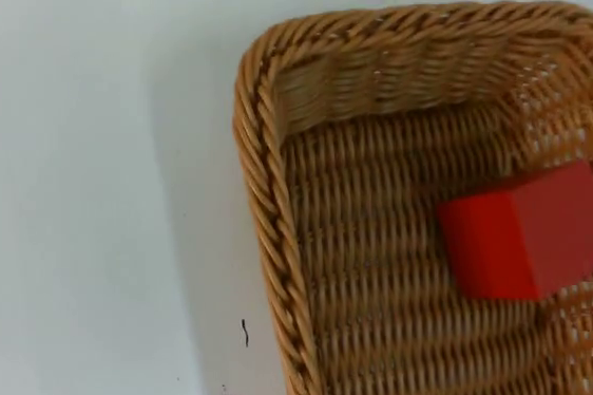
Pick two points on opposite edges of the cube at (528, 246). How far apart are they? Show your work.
Real span: about 5.2 cm
Endpoints: (510, 181), (543, 297)
Span in pixels = sqrt((543 - 510)^2 + (297 - 181)^2) = 121 px
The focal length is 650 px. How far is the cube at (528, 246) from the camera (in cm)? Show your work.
Depth = focal length * real span / span in pixels = 650 * 5.2 / 121 = 27.9 cm
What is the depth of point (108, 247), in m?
0.29
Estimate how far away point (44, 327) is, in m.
0.28
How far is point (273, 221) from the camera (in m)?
0.24
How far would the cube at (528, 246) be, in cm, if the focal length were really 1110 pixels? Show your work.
Depth = focal length * real span / span in pixels = 1110 * 5.2 / 121 = 47.7 cm
